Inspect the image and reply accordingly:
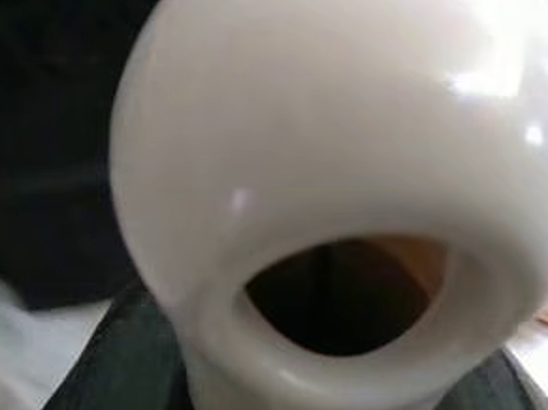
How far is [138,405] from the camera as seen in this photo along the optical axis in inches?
2.52

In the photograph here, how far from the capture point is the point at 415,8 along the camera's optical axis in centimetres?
5.5

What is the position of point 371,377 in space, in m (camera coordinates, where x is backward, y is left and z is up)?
(-0.058, -0.007, -0.013)

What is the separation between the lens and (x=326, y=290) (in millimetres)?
66

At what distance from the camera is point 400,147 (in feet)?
0.180

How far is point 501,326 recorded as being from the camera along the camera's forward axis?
5.9 centimetres

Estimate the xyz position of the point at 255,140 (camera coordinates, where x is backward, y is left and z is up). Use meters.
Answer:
(-0.056, 0.001, 0.005)

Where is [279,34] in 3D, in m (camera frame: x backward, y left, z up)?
(-0.055, 0.000, 0.012)

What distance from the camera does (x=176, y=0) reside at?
0.204 ft

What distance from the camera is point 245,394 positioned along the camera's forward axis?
58 mm

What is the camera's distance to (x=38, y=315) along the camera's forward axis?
38.98 inches

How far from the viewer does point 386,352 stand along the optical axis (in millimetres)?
59
